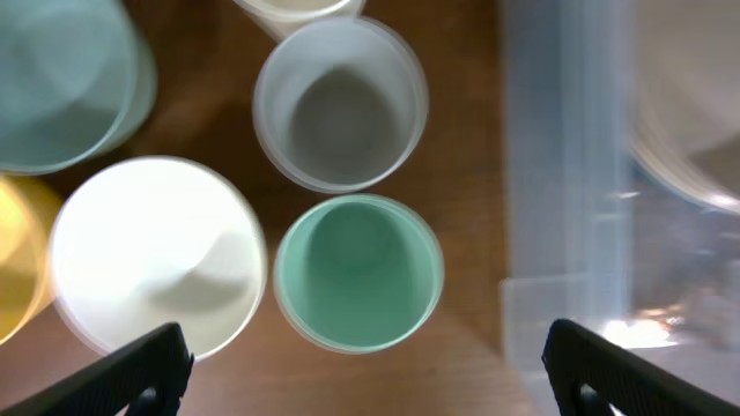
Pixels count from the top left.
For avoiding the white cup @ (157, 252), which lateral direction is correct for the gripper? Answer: Right
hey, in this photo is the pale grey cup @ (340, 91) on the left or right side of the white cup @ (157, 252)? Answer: Right
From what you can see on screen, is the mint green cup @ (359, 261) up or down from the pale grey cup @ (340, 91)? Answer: Down
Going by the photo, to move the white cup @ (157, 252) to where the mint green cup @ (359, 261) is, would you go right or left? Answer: Right
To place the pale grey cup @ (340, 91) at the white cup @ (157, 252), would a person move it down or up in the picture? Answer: Down
